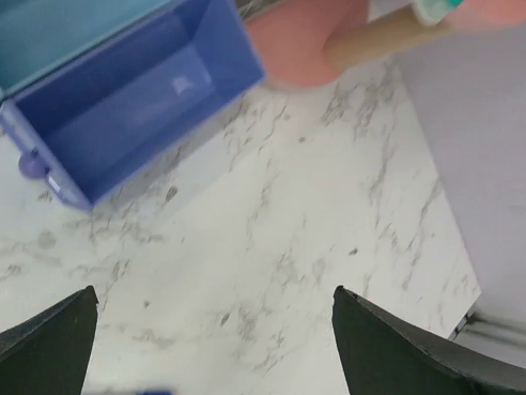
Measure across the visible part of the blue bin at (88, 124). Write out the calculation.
Physical size ≈ 17.9 cm
Opposite edges: (22, 169), (247, 36)
Size in pixels = √((247 − 22)² + (169 − 36)²) = 261 px
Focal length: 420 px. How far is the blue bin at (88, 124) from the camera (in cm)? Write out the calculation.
Distance = focal length × physical size ÷ size in pixels = 420 × 17.9 ÷ 261 = 28.8 cm
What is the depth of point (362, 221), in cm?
47.4
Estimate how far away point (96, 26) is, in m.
0.308
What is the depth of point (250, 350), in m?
0.414
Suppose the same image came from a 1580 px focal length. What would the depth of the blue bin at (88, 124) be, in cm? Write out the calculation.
Distance = focal length × physical size ÷ size in pixels = 1580 × 17.9 ÷ 261 = 108.4 cm
